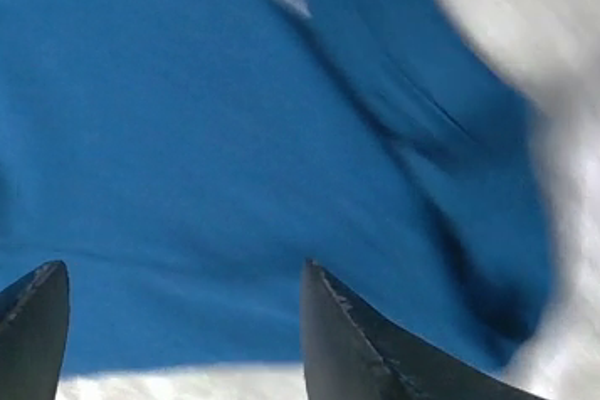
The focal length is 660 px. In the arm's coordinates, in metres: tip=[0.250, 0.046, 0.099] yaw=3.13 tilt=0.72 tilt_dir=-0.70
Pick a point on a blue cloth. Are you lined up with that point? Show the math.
Blue cloth: at (185, 138)
Spot straight below the gripper: (347, 151)
Gap right in the picture ≈ -0.064 m
Gap up in the picture ≈ -0.008 m
Picture right, in the arm's axes = (cos(yaw), sin(yaw)) = (cos(3.13), sin(3.13)) = (-1.000, 0.012)
Picture up, in the arm's axes = (-sin(yaw), cos(yaw)) = (-0.012, -1.000)
Move = gap right × picture right + gap up × picture up = -0.064 × (-1.000, 0.012) + (-0.008) × (-0.012, -1.000) = (0.064, 0.007) m
New position = tip + move = (0.250, 0.046) + (0.064, 0.007) = (0.314, 0.053) m
Length of the move = √(0.064² + 0.007²) = 0.064 m
Lined up (within 0.02 m)? 0.064 ≥ 0.02, so no
